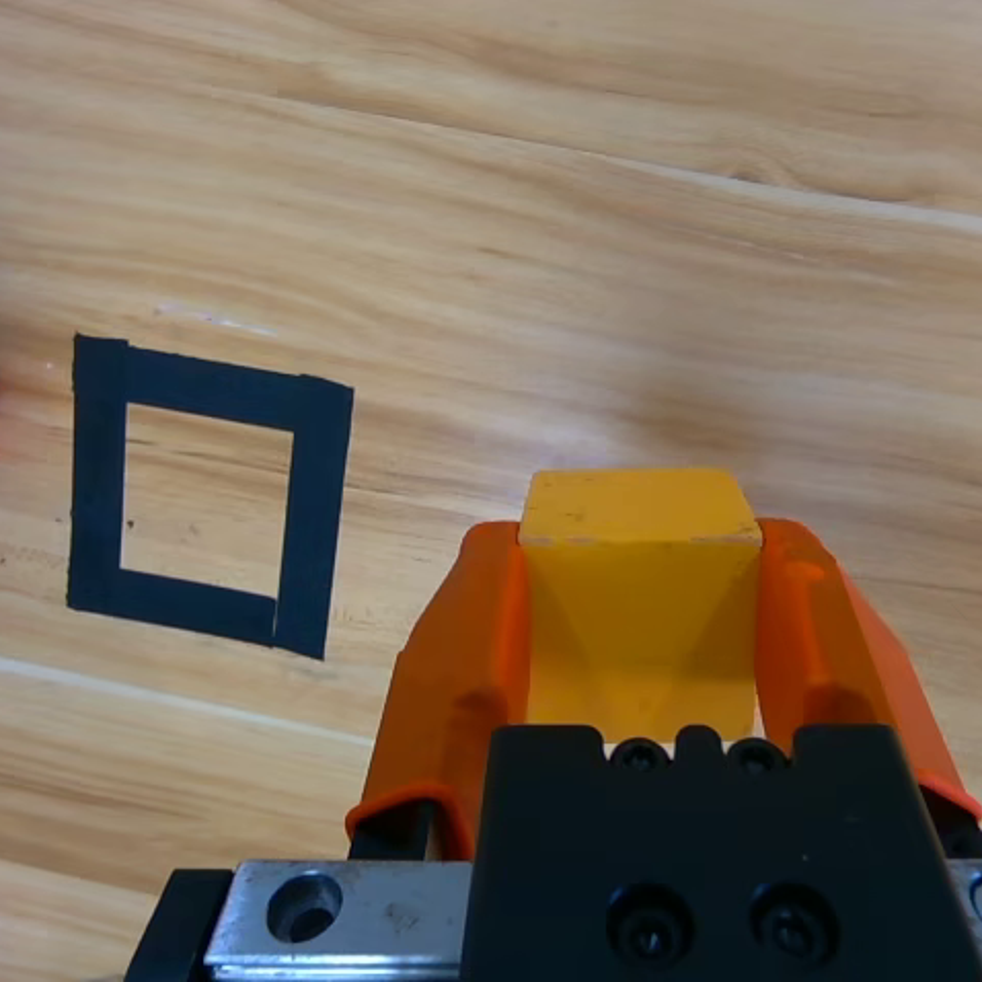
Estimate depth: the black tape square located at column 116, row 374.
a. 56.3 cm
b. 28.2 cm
b
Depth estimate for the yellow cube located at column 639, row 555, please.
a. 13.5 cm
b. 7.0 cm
a
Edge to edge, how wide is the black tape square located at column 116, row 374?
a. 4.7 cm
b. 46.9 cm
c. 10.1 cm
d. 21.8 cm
c
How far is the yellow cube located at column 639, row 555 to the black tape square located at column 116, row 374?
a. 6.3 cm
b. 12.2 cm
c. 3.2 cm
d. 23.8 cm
d
